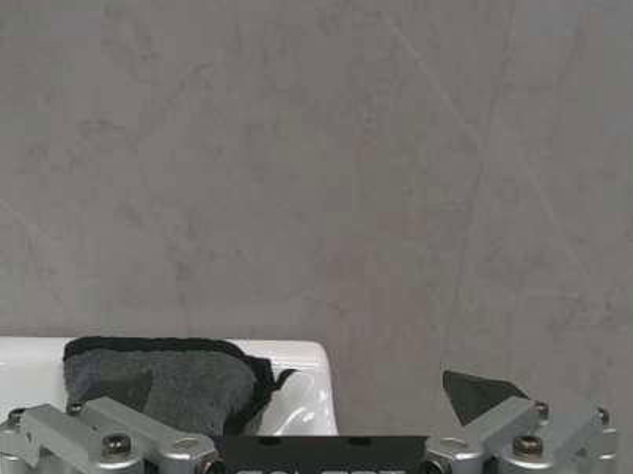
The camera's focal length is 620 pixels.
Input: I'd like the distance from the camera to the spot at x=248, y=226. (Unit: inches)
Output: About 12.3 in.
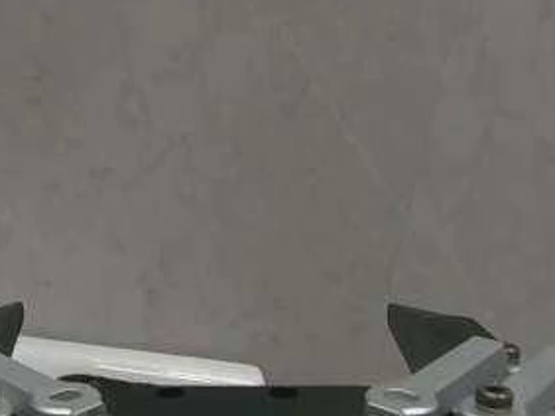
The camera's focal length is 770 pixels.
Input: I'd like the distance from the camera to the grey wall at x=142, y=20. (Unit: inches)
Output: About 17.2 in.
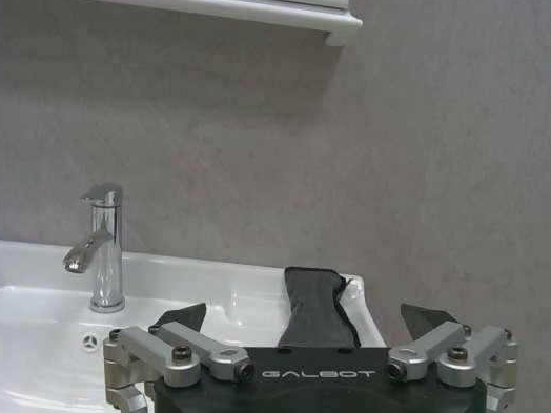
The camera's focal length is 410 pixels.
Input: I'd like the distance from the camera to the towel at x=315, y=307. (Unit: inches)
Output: About 22.5 in.
